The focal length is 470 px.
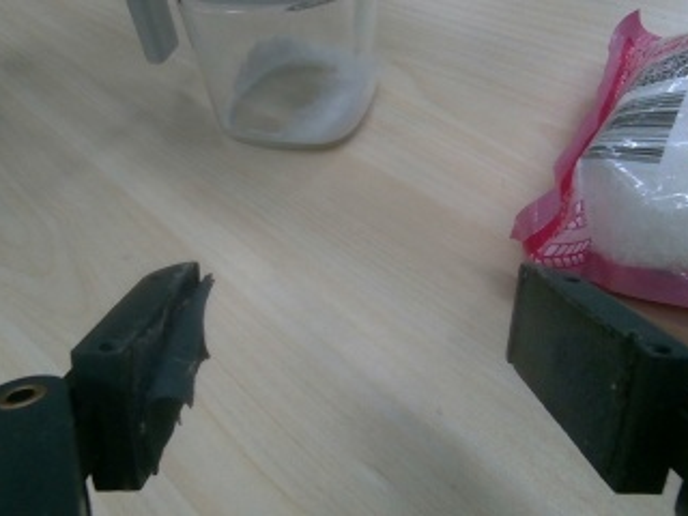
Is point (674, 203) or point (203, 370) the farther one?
point (203, 370)

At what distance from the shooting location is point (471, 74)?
244 mm

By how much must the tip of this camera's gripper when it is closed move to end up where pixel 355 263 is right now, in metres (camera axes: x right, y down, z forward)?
(0.003, -0.004, 0.066)

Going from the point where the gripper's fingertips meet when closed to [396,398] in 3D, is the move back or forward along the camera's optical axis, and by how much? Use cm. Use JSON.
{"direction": "forward", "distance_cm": 3.5}

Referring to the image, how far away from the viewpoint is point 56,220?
205 millimetres

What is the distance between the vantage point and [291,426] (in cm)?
14.5

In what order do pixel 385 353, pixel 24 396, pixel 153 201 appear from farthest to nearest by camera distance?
1. pixel 153 201
2. pixel 385 353
3. pixel 24 396

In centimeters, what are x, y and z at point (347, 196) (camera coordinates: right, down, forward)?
(0.1, -2.6, 19.9)

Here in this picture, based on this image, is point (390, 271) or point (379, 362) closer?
point (379, 362)

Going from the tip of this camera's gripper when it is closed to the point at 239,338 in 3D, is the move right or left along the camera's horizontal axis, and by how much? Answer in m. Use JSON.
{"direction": "left", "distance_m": 0.038}

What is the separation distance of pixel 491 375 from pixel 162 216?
14.7 cm

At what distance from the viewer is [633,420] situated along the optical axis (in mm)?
70

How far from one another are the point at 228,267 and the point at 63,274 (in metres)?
0.071

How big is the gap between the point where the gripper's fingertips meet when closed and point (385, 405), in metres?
0.053

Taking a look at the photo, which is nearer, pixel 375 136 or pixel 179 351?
pixel 179 351

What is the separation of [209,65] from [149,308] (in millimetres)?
173

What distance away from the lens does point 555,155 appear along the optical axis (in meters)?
0.204

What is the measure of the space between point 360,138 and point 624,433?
173mm

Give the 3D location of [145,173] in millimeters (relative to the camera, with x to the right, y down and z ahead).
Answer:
(-95, -41, 218)

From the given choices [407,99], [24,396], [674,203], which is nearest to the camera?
[24,396]

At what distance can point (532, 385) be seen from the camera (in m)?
0.096

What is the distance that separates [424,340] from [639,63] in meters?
0.137

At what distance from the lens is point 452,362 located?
0.153 m

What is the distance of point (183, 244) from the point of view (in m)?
0.191

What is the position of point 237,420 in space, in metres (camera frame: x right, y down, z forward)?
(-0.034, 0.052, 0.147)

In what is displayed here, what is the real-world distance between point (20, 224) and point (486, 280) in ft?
0.671

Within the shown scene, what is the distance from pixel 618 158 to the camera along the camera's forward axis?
0.142 m
